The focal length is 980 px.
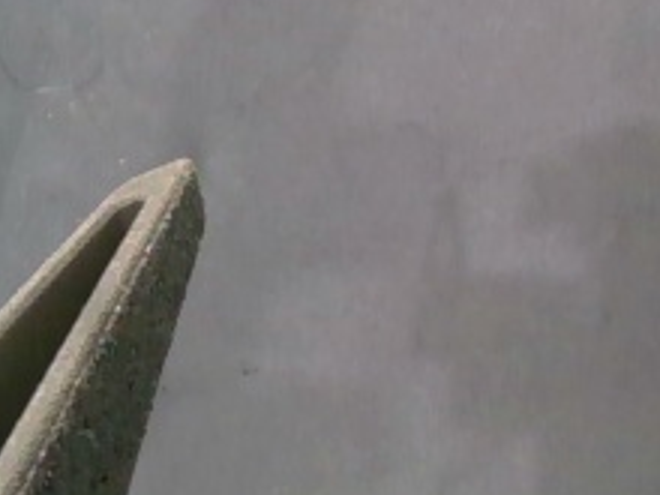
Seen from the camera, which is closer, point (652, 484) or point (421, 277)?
point (652, 484)

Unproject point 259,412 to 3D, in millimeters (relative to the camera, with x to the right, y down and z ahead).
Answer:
(-22, 56, 338)

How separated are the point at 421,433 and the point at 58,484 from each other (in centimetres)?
24.5

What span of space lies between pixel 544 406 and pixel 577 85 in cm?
12.1

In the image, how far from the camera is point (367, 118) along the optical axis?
368mm

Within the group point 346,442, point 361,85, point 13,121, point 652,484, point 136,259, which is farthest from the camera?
point 13,121

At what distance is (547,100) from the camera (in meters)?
0.354

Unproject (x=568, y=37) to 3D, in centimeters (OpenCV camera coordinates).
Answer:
(9.1, -8.0, 36.1)

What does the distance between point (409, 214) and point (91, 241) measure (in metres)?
0.247

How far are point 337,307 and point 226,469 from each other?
0.065 m

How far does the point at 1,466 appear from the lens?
0.274 ft

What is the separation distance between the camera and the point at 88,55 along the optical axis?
0.406 m

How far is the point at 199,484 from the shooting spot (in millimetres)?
334

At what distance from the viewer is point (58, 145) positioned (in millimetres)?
394

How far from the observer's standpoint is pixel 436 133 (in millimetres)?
360

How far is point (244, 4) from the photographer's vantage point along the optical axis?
15.71 inches

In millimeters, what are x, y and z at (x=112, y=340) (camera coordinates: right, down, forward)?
(-21, 9, 100)

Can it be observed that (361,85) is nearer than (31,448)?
No

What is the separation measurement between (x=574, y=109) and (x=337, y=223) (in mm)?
97

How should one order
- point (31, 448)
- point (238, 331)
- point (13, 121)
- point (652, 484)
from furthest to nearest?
point (13, 121) → point (238, 331) → point (652, 484) → point (31, 448)

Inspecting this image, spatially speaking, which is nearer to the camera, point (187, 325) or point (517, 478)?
point (517, 478)

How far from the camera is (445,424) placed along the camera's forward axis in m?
0.321

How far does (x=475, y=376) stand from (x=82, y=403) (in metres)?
0.245
